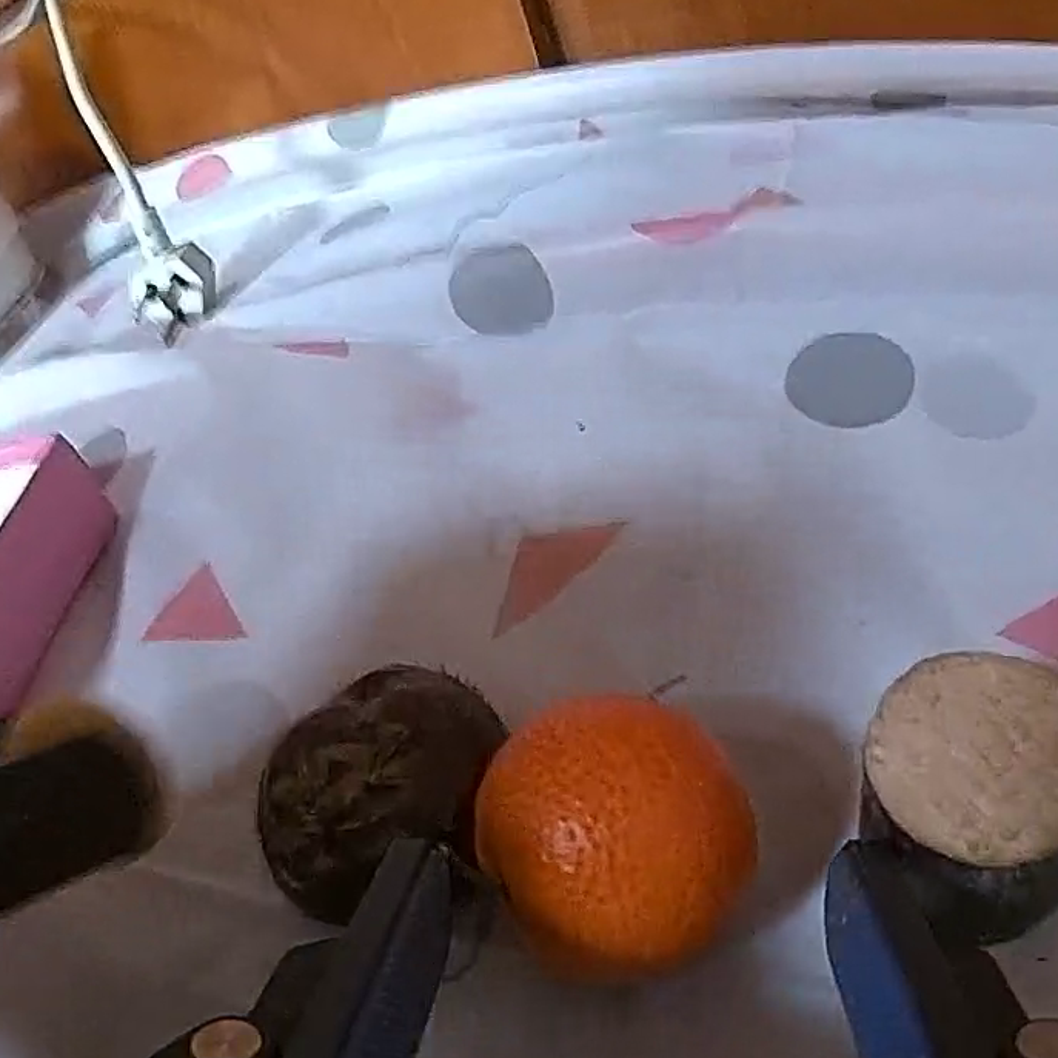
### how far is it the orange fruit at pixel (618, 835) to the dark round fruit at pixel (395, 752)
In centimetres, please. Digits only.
4.4

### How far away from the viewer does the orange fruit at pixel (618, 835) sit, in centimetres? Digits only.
11.0

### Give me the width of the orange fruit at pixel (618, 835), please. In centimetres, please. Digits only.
3.2

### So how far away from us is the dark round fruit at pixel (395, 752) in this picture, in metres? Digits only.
0.138

